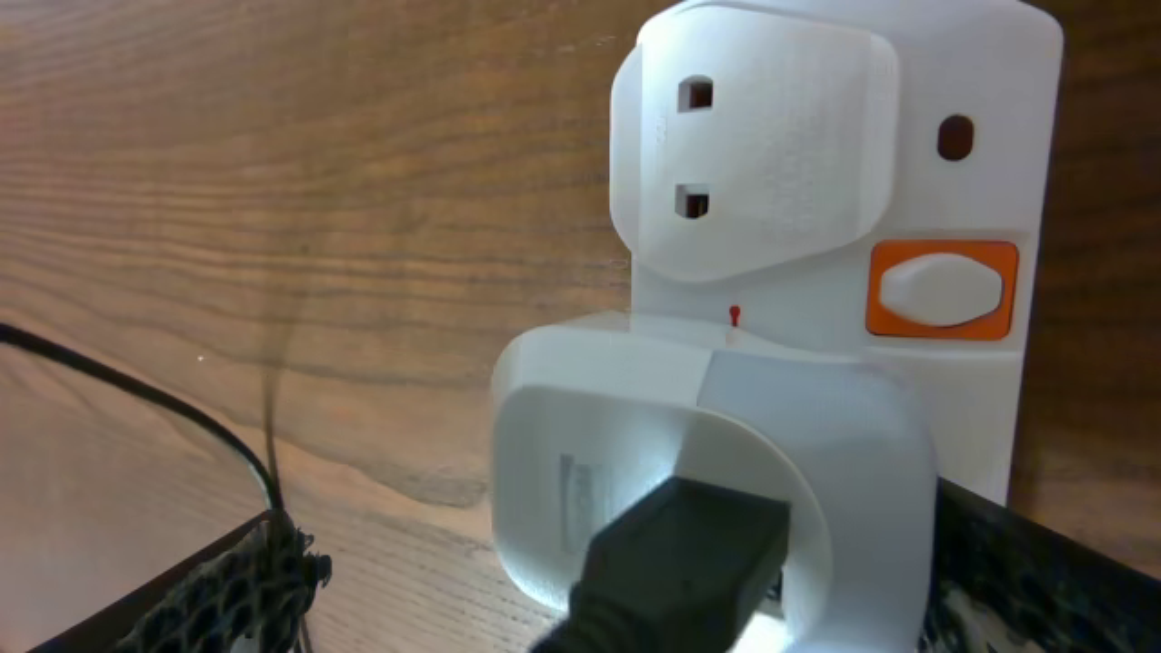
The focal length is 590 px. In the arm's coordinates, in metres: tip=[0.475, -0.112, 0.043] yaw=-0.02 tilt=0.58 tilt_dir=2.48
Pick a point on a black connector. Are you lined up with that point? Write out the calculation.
Black connector: pixel (682, 563)
Spot straight below the gripper: (574, 539)
Gap right in the image ≈ 0.026 m
Gap up in the image ≈ 0.015 m (measured parallel to the ground, though from here the point appears below the landing spot)
Image right, in the arm's axes = (cos(yaw), sin(yaw)) = (cos(-0.02), sin(-0.02)) = (1.000, -0.020)
Image up, in the arm's axes = (-sin(yaw), cos(yaw)) = (0.020, 1.000)
Move = gap right × image right + gap up × image up = 0.026 × (1.000, -0.020) + 0.015 × (0.020, 1.000) = (0.026, 0.014) m
New position = tip + move = (0.475, -0.112) + (0.026, 0.014) = (0.501, -0.098) m
Distance to move = √(0.026² + 0.014²) = 0.030 m
Lined up (within 0.02 m)? 0.030 ≥ 0.02, so no
